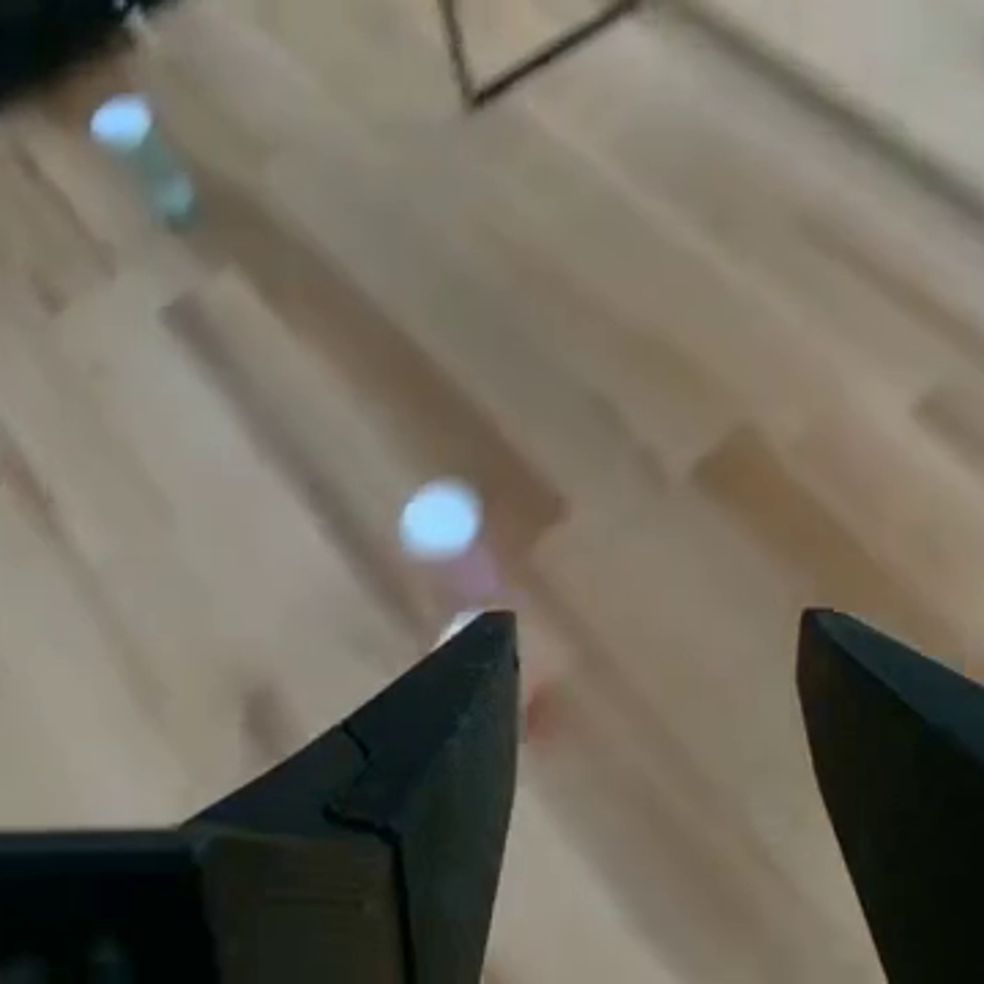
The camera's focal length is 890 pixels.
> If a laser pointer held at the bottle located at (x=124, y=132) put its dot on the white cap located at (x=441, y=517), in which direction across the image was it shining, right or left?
Right
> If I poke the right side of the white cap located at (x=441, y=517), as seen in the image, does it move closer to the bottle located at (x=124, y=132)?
Yes
